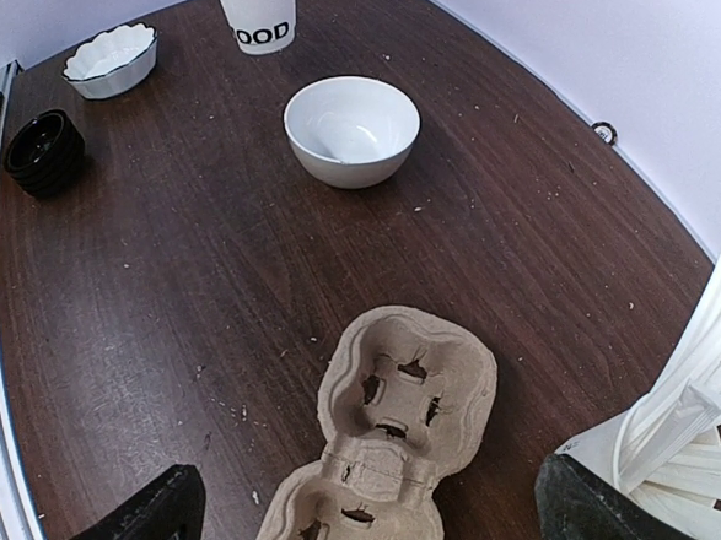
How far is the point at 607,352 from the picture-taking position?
312mm

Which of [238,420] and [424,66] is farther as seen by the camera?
[424,66]

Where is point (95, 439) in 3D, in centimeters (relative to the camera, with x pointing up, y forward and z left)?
(-13.0, 25.7, 20.3)

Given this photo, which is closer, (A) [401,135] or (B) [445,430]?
(B) [445,430]

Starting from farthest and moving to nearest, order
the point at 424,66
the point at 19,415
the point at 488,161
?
the point at 424,66
the point at 488,161
the point at 19,415

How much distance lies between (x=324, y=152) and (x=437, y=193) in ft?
0.372

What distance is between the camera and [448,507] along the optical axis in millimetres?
253

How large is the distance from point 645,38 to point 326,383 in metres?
0.503

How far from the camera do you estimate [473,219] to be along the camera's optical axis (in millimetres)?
372

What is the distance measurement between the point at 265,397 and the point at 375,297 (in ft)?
0.375

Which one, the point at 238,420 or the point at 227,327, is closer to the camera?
the point at 238,420

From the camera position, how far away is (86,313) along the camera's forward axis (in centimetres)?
30.6

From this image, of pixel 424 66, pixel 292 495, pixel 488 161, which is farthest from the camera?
pixel 424 66

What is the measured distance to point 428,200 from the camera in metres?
0.379

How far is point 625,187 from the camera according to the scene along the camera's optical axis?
0.409 meters

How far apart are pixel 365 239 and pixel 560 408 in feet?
0.700

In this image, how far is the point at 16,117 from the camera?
1.418 feet

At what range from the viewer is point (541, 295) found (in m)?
0.337

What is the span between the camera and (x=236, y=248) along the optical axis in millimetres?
344

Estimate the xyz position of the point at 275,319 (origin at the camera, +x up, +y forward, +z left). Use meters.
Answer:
(-0.038, 0.316, 0.065)

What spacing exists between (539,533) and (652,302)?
243mm

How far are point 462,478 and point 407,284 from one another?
0.157 meters

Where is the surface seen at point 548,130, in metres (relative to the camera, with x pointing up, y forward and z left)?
(0.166, 0.443, -0.223)
